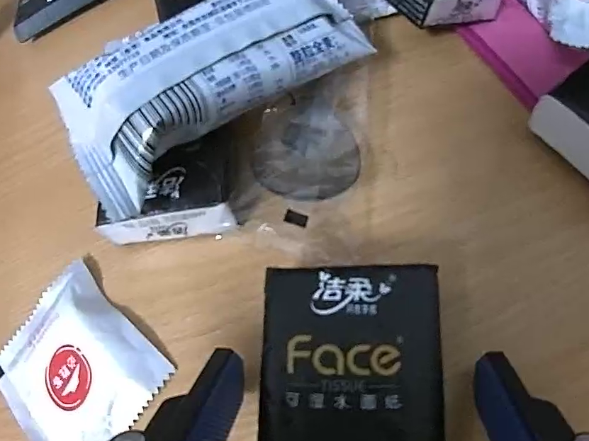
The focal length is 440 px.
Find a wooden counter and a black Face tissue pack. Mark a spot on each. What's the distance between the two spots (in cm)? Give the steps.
Wooden counter: at (503, 257), depth ~ 13.8 cm
Black Face tissue pack: at (351, 384), depth ~ 10.2 cm
Difference across the image ~ 5.8 cm
Depth difference = 13.8 - 10.2 = 3.6 cm
Total distance = sqrt(difference across the image**2 + depth difference**2) = sqrt(5.8**2 + 3.6**2) = 6.8 cm
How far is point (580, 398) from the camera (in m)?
0.118
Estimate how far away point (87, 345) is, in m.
0.124
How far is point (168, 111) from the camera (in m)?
0.110
